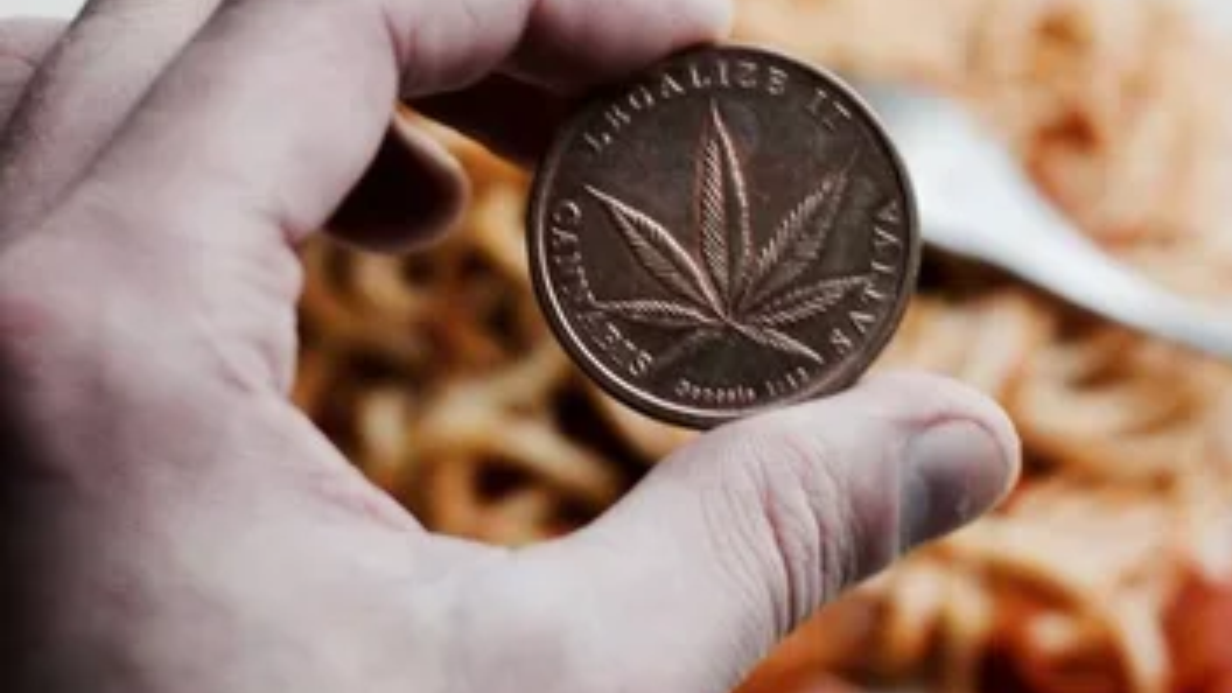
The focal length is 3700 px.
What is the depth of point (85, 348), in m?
0.33
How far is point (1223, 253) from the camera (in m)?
0.51
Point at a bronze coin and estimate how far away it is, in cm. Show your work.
Pixel: (722, 236)
Edges: (533, 278), (911, 194)
Span in pixels = √((911 - 533)² + (278 - 194)²) = 387 px
True span ≈ 3.9 cm
Depth = focal length · true span / span in pixels = 3700 · 3.9 / 387 = 37.3 cm
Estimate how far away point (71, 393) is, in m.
0.33
